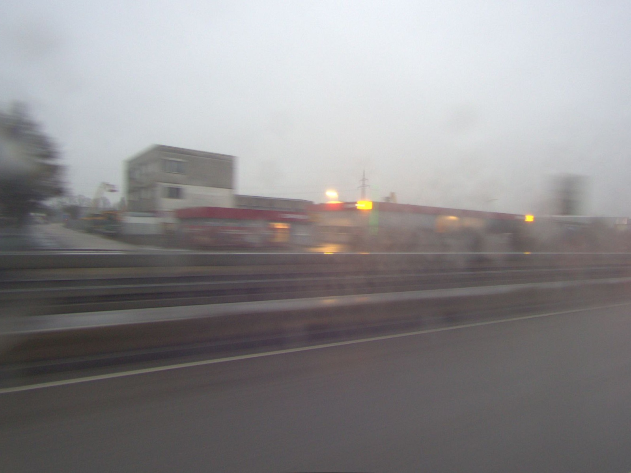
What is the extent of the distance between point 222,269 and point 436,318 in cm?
396

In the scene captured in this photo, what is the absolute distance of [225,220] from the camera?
37.9 metres

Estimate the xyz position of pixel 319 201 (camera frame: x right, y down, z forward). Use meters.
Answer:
(0.58, -4.86, 55.79)

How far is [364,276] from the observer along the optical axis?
23.5 ft

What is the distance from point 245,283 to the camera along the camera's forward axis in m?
6.06

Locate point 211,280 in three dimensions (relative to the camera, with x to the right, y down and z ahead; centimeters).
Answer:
(-164, 66, 623)

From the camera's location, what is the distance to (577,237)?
10.6 m

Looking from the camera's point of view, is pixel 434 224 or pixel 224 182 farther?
pixel 224 182

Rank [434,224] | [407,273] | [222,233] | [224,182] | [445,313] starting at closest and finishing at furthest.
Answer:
[445,313]
[407,273]
[434,224]
[222,233]
[224,182]

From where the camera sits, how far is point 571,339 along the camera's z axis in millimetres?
5655

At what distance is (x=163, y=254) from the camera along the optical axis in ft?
18.6

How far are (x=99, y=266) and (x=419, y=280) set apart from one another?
5.66 m

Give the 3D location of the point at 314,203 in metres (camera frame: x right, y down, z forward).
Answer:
(-0.14, -4.66, 57.32)

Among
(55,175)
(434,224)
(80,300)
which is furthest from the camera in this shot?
(55,175)

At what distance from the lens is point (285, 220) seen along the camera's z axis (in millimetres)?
41203

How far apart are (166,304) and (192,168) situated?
168 feet

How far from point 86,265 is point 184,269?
127 cm

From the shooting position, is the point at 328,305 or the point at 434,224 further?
the point at 434,224

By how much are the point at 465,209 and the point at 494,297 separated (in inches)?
2013

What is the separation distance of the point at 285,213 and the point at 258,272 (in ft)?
112

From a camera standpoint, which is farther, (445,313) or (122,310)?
(445,313)

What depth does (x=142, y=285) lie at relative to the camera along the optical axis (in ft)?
18.7

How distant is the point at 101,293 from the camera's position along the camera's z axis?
5203 mm
